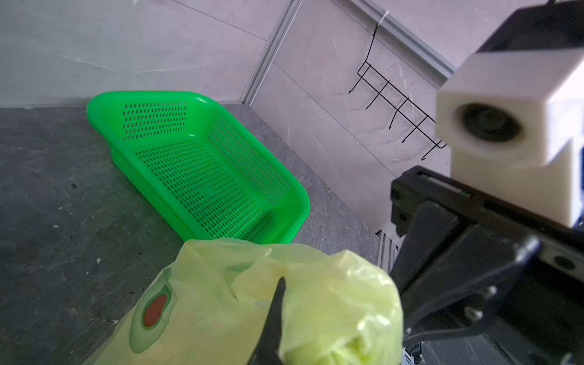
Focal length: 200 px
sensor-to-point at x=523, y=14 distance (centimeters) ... 7.0
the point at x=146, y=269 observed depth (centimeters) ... 29.4
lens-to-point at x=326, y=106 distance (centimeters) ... 75.9
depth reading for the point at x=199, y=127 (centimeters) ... 51.7
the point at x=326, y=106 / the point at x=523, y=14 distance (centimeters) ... 71.5
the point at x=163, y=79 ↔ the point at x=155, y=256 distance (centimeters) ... 42.8
